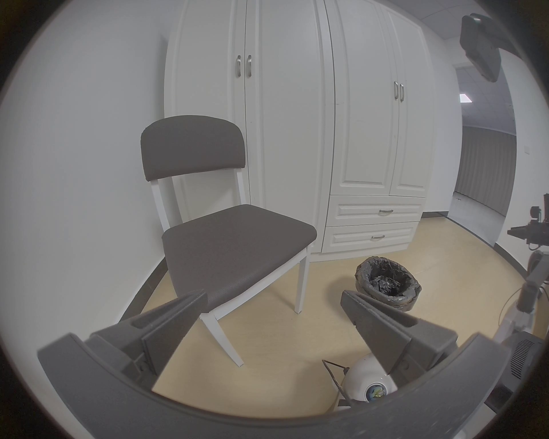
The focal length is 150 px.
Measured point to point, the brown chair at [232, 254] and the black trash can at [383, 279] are 628 mm apart.
